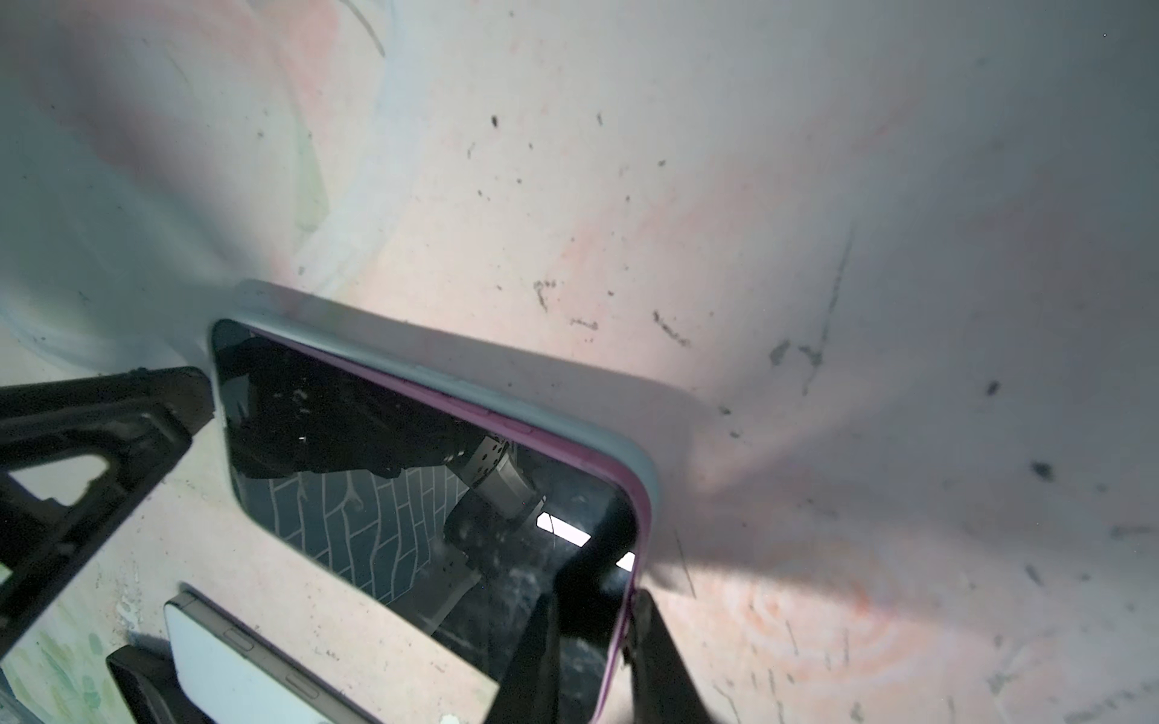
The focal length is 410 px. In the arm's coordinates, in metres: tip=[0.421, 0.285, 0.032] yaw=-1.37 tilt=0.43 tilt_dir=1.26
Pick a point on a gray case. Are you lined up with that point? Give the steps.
Gray case: pixel (477, 393)
Where the gripper would land: (599, 582)
Offset right in the image ≈ -0.038 m
Offset up in the image ≈ 0.040 m
Image right, in the arm's axes = (cos(yaw), sin(yaw)) = (cos(-1.37), sin(-1.37)) = (0.199, -0.980)
Image up, in the arm's axes = (-sin(yaw), cos(yaw)) = (0.980, 0.199)
Move = offset right · image right + offset up · image up = -0.038 · (0.199, -0.980) + 0.040 · (0.980, 0.199) = (0.032, 0.045) m
Target = tip + move = (0.421, 0.285) + (0.032, 0.045) = (0.453, 0.330) m
Distance to move = √(0.032² + 0.045²) = 0.055 m
Lined up (within 0.02 m)? 0.055 ≥ 0.02, so no
